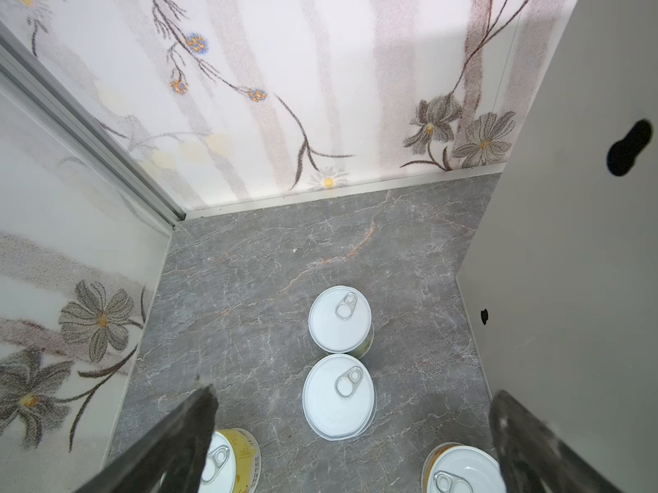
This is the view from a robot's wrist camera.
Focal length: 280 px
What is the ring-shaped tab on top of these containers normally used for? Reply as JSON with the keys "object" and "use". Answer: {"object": "pull tab", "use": "pulling the lid open"}
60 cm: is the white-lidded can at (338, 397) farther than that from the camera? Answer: no
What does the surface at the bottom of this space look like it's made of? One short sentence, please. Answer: It looks like grey marble or a marble-patterned covering.
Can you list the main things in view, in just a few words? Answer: Cans, grey surface, floral-patterned walls, plain grey panel, dark gripper fingers
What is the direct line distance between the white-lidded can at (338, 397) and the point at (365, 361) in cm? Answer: 7.8 cm
